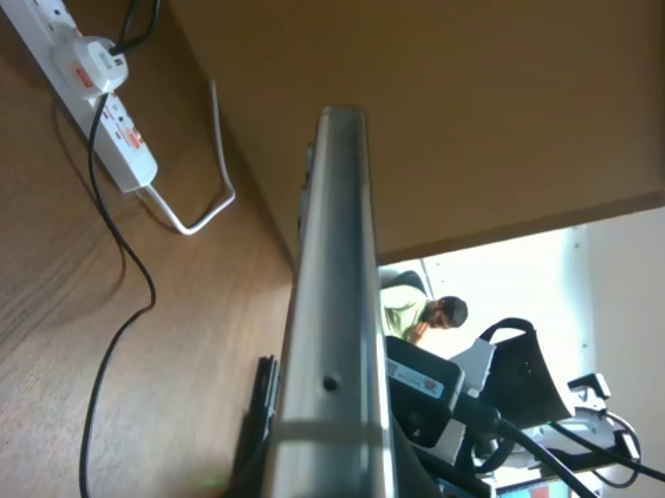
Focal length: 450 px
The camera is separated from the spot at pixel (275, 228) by 38.9 in.
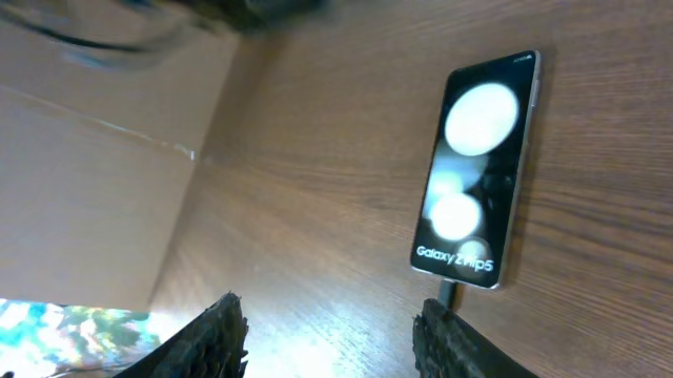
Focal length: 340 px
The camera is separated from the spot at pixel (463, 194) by 9.8 in.
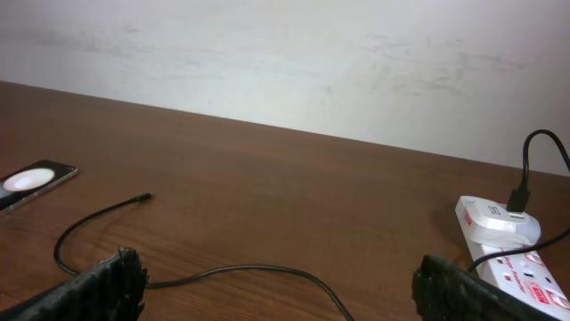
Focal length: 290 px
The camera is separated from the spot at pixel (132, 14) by 24.7 in.
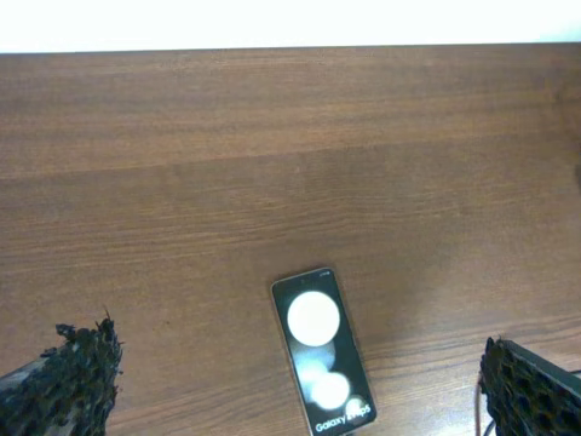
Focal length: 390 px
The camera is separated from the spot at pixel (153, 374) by 15.1 in.
